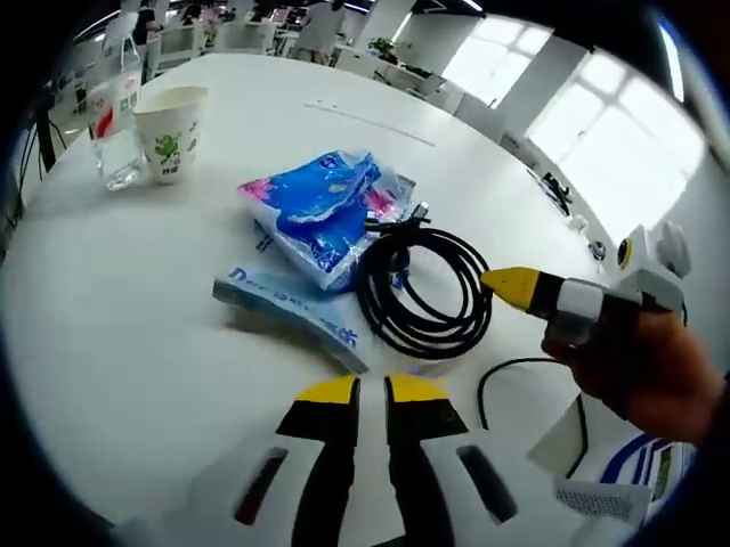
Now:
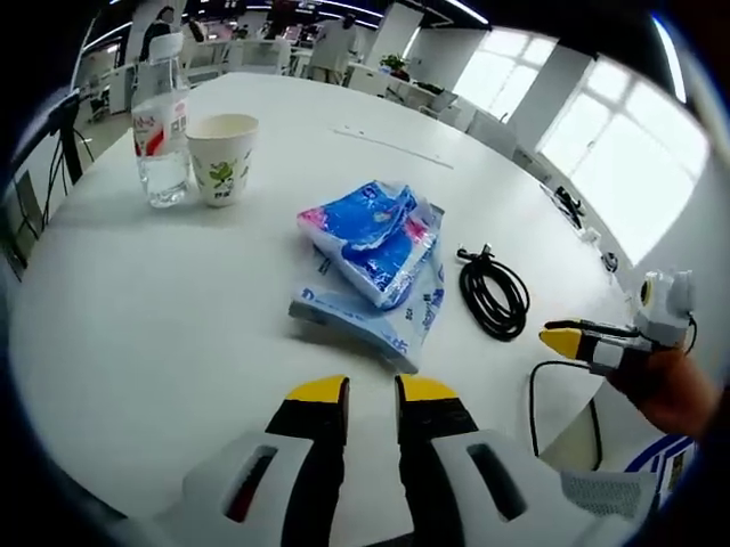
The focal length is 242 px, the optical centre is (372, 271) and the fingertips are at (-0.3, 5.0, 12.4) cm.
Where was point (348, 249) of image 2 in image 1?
[284, 220]
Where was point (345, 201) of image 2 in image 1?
[299, 171]
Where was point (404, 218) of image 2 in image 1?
[363, 188]
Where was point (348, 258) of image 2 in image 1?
[286, 231]
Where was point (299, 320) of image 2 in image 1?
[229, 305]
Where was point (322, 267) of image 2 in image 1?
[261, 244]
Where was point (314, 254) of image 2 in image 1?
[254, 230]
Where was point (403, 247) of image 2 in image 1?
[360, 222]
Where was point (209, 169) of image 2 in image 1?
[154, 144]
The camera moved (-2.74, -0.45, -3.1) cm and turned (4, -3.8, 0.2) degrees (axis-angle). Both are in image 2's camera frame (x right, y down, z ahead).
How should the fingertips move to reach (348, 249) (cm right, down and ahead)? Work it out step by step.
Same point in image 1: (284, 220)
Lens distortion: too large to triangulate
Depth by eye ≈ 18.2 cm
Right of the camera = (x − centre x) × depth ÷ focal length = (348 − 372) × 18.2 ÷ 242 = -1.8 cm
Down from the camera = (y − centre y) × depth ÷ focal length = (249 − 271) × 18.2 ÷ 242 = -1.7 cm
From the fingertips = (right, down, depth) − fingertips = (-1.8, -1.7, 18.2) − (-0.3, 5.0, 12.4) = (-1.5, -6.7, 5.8) cm
Between the fingers? no
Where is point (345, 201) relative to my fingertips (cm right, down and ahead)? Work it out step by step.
Same point in image 1: (299, 171)
Lens distortion: too large to triangulate
Depth by eye ≈ 23.8 cm
Right of the camera ≈ -2.8 cm
Down from the camera ≈ -7.2 cm
From the fingertips = (right, down, depth) − fingertips = (-2.8, -7.2, 23.8) − (-0.3, 5.0, 12.4) = (-2.5, -12.2, 11.4) cm
Between the fingers? no
